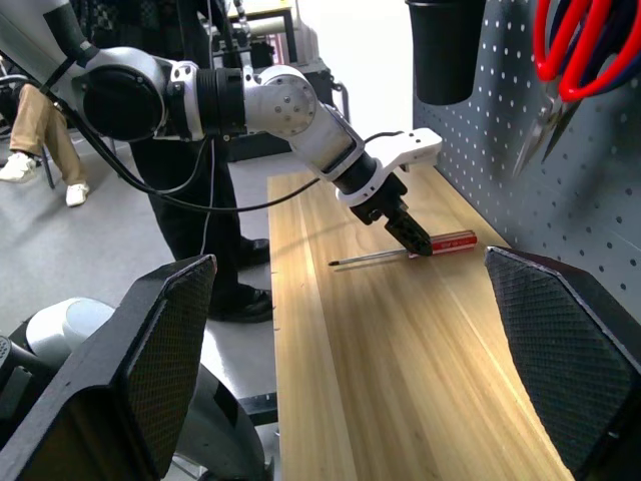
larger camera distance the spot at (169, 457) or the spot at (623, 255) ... the spot at (623, 255)
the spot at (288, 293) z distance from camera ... 16.9 inches
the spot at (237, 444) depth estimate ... 20.9 inches
